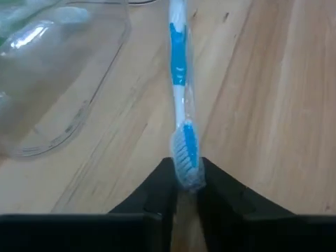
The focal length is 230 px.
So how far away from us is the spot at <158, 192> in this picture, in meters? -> 0.069m
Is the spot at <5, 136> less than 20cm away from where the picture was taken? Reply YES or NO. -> YES
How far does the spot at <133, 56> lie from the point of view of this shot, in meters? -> 0.165m
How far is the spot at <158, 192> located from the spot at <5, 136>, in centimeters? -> 11.1cm
